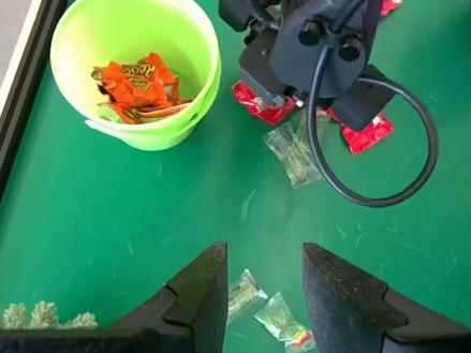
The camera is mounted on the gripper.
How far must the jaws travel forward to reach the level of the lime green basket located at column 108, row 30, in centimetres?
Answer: 28.7 centimetres
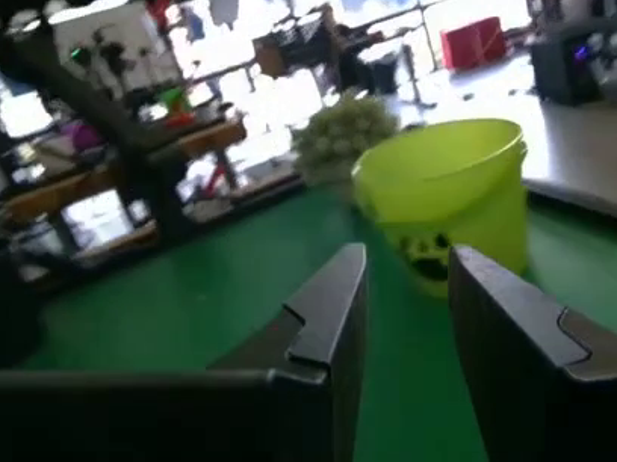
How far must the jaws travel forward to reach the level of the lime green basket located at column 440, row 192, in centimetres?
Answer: 20.7 centimetres
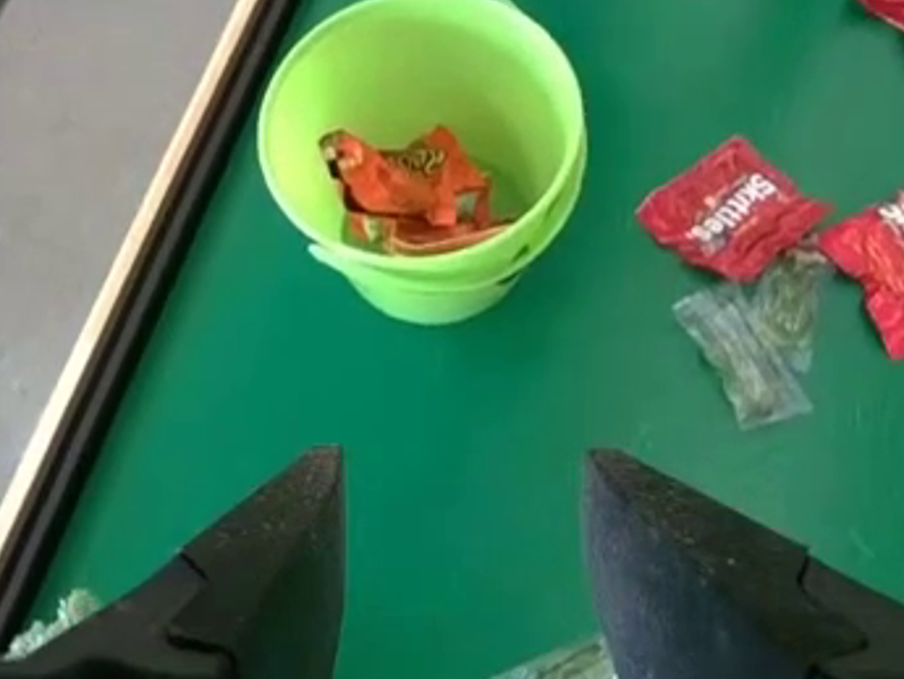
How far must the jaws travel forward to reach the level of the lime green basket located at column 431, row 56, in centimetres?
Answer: 36.5 centimetres
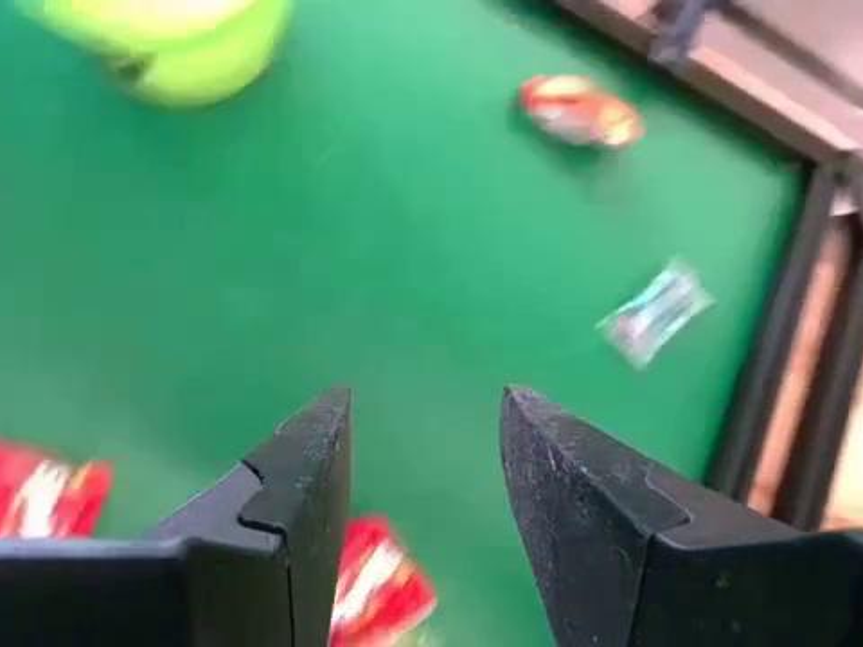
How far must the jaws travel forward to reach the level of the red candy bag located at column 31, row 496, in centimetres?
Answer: 13.5 centimetres
